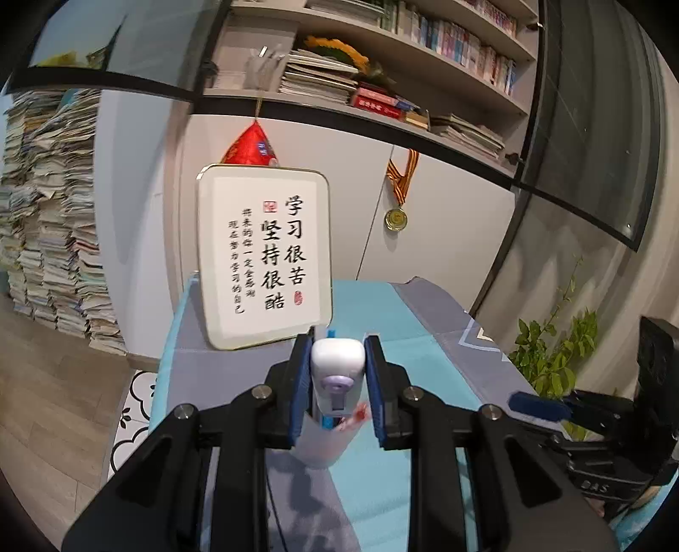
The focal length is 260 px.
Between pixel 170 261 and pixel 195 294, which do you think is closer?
pixel 195 294

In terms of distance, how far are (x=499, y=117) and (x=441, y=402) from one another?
1.137 m

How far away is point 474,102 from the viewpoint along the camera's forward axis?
2.476 feet

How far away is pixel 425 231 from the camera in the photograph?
74.8 centimetres

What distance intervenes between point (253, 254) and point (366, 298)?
0.263m

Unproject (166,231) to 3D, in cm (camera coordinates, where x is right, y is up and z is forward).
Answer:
(-43.1, 11.4, 53.3)

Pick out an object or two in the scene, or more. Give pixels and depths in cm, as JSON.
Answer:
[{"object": "lilac round wheel", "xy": [337, 384], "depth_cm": 11.0}]

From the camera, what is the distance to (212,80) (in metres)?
0.463

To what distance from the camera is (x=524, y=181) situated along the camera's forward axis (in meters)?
0.717

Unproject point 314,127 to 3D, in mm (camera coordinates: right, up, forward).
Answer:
(-63, 351, 535)

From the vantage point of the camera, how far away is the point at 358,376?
11.0 centimetres

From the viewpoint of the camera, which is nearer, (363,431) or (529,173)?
(363,431)

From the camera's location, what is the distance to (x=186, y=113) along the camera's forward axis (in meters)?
0.439

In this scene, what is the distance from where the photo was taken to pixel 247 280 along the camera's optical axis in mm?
323

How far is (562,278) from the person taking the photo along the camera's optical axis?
0.636 meters

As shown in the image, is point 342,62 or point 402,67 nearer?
point 342,62

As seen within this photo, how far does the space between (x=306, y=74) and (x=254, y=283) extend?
556 mm

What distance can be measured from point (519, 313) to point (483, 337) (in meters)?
0.521
